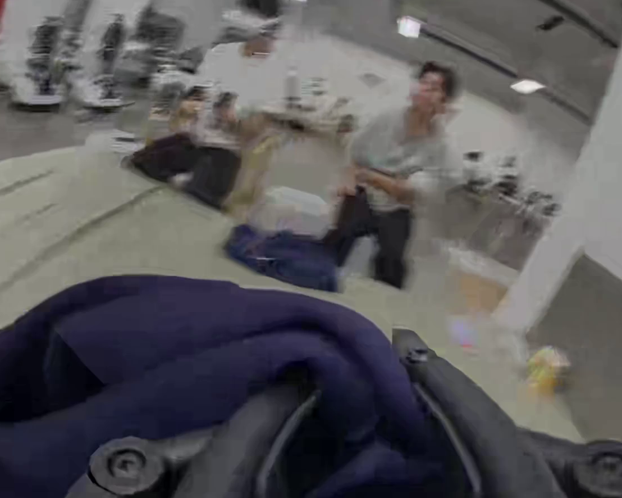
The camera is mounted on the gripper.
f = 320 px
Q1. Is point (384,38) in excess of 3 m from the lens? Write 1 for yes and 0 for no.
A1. 1

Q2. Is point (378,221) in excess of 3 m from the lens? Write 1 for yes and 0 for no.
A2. 0

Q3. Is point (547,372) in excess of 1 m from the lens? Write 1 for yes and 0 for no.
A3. 0

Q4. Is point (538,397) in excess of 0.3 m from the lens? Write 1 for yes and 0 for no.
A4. 1

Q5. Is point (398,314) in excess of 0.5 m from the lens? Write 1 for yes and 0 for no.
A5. 1

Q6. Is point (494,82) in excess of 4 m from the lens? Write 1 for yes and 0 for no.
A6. 1

